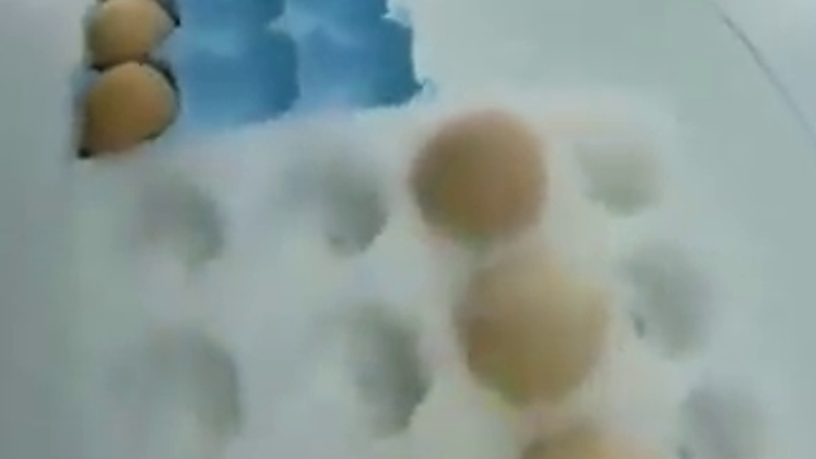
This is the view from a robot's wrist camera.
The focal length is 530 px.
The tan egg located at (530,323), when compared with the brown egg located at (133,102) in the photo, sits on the right.
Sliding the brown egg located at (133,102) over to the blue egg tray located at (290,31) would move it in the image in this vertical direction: up.
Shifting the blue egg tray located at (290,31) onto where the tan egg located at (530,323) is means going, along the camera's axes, 7.7 centimetres right, 11.0 centimetres down and 5.5 centimetres back.
